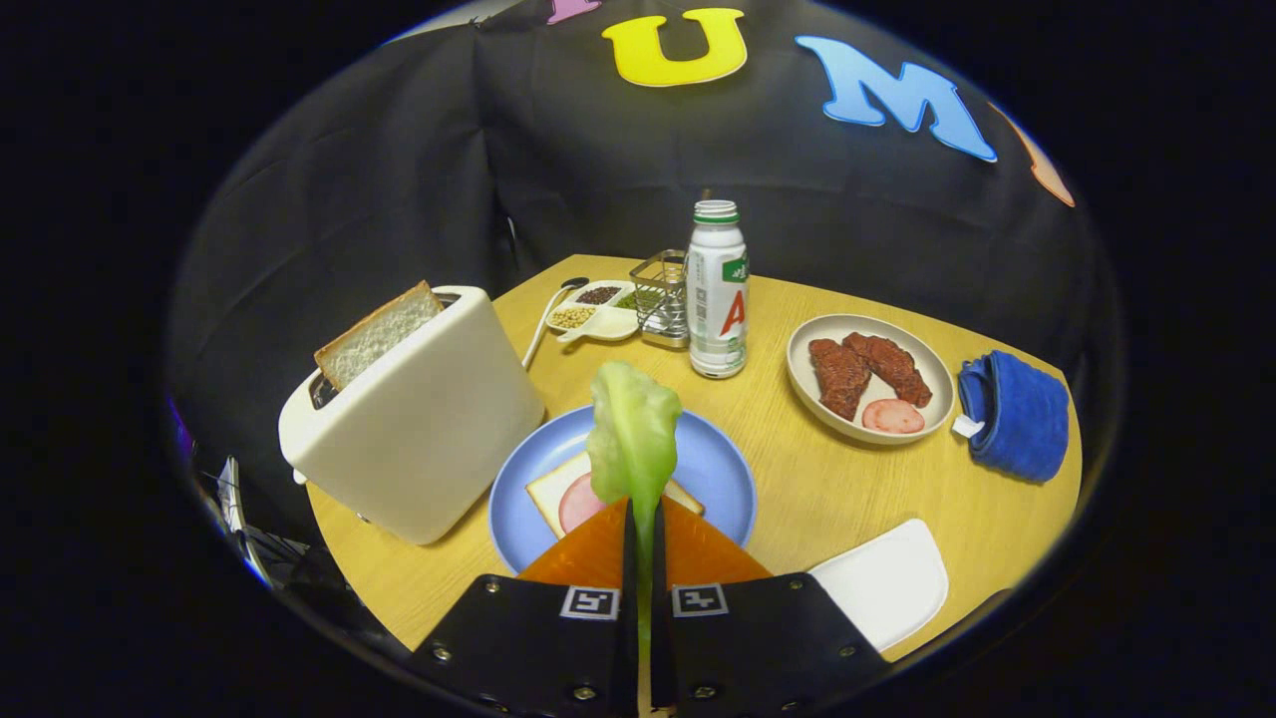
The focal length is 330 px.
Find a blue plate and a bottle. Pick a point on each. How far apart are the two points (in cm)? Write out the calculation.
Blue plate: pixel (711, 472), depth ≈ 25.3 cm
Bottle: pixel (715, 270), depth ≈ 26.8 cm
Offset in the image plane ≈ 19.5 cm
Depth offset = 26.8 - 25.3 = 1.5 cm
Straight-line distance = √(offset in the image plane² + depth offset²) = √(19.5² + 1.5²) = 19.6 cm
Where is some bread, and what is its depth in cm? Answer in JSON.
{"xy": [414, 307], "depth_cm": 20.5}
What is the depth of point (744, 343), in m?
0.341
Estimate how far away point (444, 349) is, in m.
0.200
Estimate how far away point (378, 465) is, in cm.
15.7
